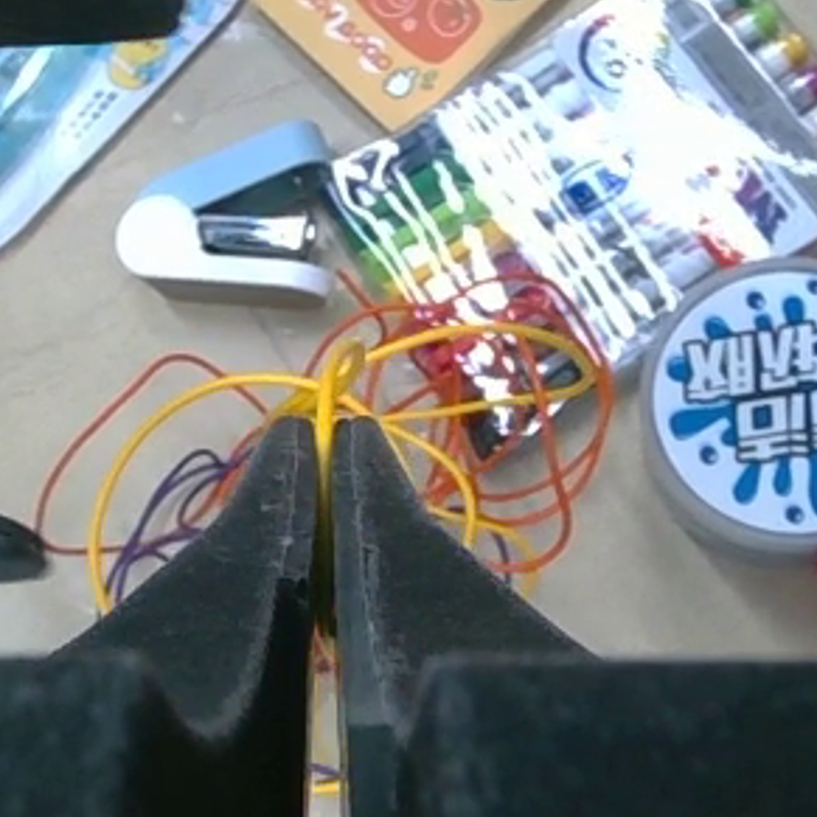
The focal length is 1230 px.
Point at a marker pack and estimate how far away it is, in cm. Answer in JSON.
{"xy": [666, 153], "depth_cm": 34.4}
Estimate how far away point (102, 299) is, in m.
0.394
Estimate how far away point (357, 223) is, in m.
0.364
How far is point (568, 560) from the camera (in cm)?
33.7
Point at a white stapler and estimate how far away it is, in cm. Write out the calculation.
Pixel: (220, 223)
Edges: (121, 217), (309, 213)
Size in the image = √((309 - 121)² + (217 - 213)²) = 188 px
Actual size ≈ 5.7 cm
Distance = focal length · actual size / size in the image = 1230 · 5.7 / 188 = 37.3 cm
